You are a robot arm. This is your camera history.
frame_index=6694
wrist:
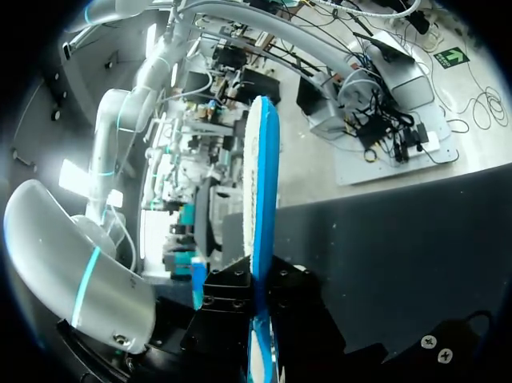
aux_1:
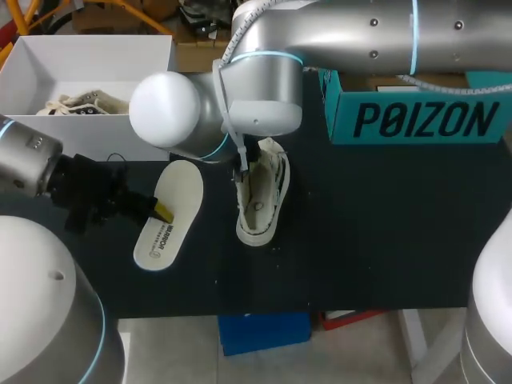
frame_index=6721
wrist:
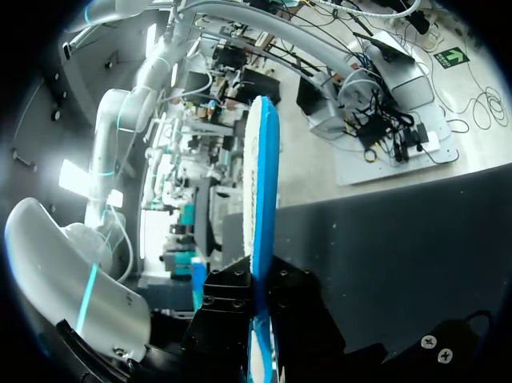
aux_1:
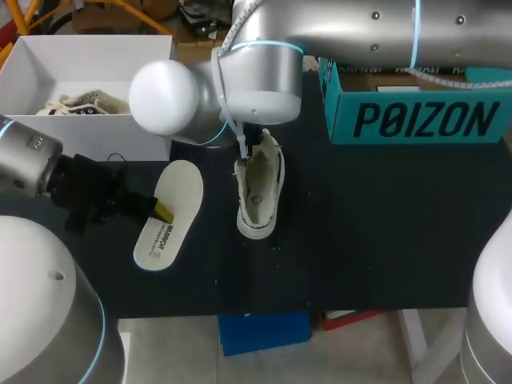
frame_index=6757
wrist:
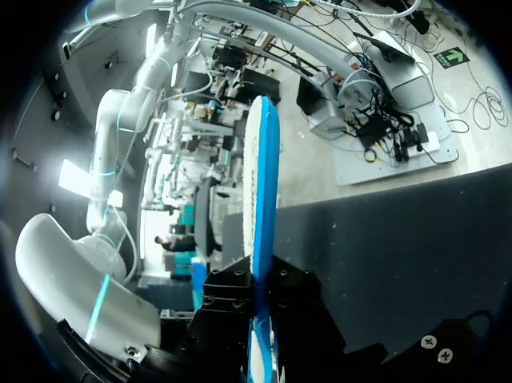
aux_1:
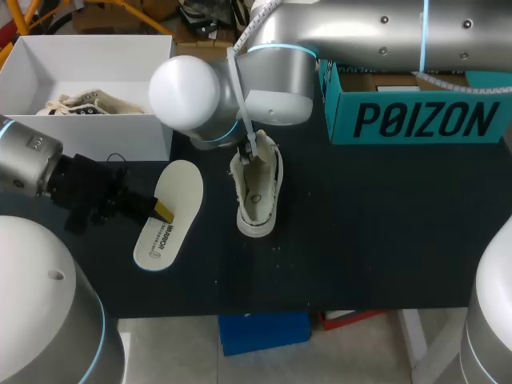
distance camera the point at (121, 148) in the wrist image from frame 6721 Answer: 3412 millimetres
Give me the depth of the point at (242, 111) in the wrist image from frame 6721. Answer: 2174 millimetres
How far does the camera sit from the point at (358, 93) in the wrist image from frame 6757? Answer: 768 millimetres
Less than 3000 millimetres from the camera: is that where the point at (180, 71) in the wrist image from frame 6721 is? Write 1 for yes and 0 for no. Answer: 0
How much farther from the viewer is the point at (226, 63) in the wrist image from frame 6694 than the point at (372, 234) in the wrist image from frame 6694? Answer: 2615 millimetres
